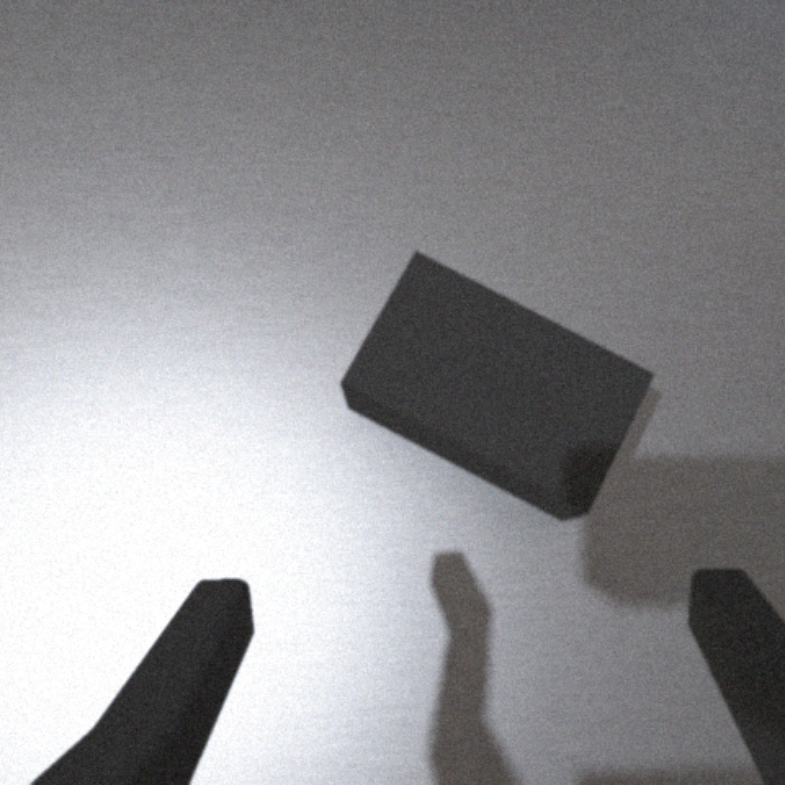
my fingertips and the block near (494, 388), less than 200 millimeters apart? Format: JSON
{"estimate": true}
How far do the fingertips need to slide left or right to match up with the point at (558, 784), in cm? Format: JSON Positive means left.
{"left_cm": -2.4}
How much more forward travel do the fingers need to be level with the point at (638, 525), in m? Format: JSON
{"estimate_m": 0.105}
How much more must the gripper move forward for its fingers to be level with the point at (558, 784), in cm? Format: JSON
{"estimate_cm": 7.1}
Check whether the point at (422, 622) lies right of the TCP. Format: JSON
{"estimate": false}
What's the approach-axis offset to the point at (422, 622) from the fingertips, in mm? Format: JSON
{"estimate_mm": 88}
